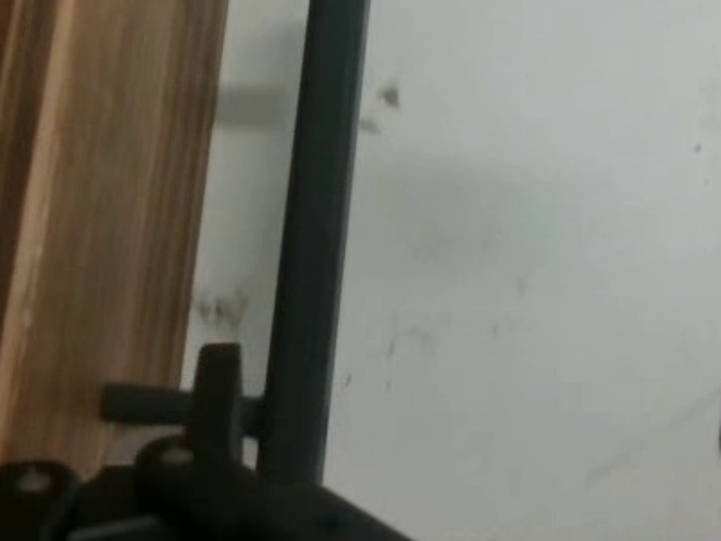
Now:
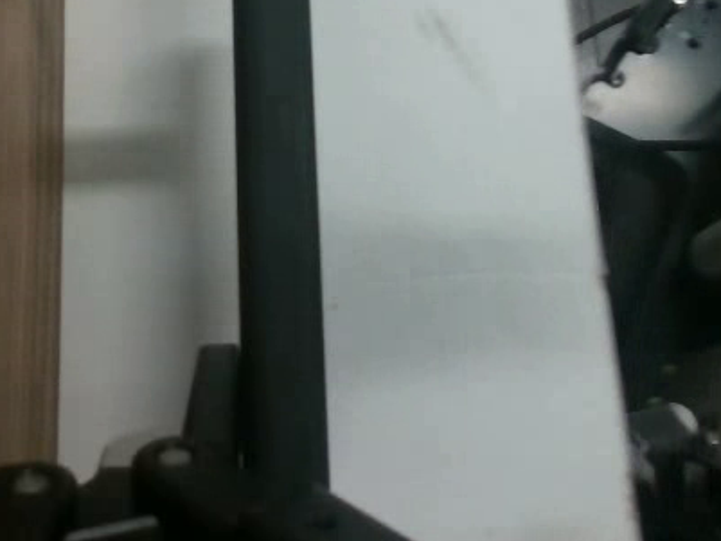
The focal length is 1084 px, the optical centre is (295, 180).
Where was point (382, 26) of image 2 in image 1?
out of view
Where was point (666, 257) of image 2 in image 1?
out of view
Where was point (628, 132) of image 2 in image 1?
out of view
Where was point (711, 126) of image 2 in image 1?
out of view
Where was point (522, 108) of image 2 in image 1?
out of view
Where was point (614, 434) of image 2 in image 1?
out of view
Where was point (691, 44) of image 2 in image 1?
out of view
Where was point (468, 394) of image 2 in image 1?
out of view
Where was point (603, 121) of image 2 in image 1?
out of view
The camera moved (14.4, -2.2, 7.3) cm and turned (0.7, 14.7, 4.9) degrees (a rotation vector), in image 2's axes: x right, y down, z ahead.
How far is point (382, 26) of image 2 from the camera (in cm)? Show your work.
Match in image 1: out of view, so can't triangulate
Depth by eye: about 29.5 cm
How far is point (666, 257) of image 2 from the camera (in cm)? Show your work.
Match in image 1: out of view, so can't triangulate
Depth by eye: about 71.7 cm
